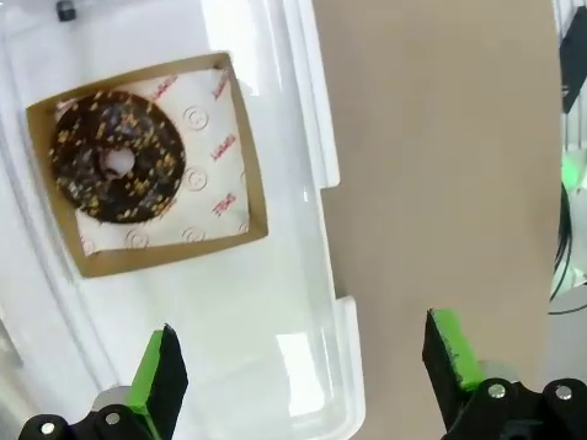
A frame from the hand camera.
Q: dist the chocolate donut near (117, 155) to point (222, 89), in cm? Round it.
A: roughly 8 centimetres
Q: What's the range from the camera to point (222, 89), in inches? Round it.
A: roughly 11 inches
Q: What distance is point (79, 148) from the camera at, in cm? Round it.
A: roughly 27 centimetres
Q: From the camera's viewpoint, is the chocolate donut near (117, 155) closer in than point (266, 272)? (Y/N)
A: Y
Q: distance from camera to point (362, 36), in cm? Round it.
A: roughly 31 centimetres
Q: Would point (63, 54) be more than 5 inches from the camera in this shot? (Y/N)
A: Y
